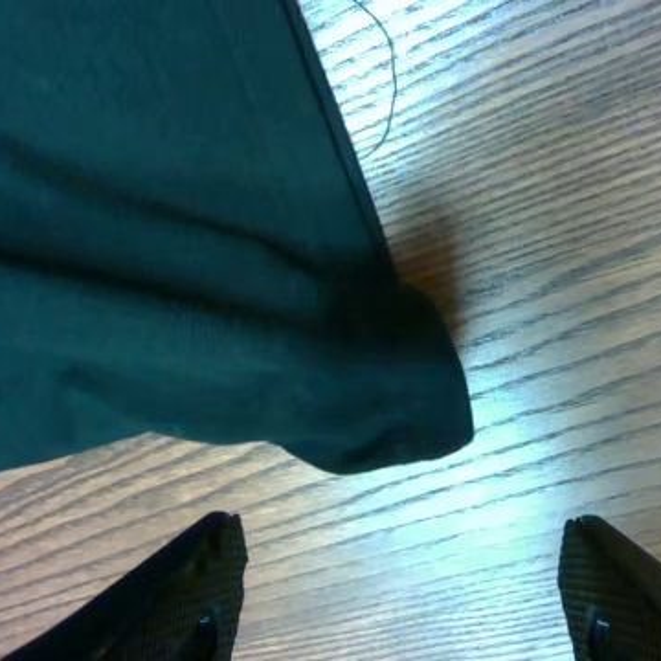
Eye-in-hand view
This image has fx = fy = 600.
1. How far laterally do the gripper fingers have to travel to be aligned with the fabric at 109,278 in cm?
left: 8.6
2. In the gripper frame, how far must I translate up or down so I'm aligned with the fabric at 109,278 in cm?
up: 1.2
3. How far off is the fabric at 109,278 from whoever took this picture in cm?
17.4
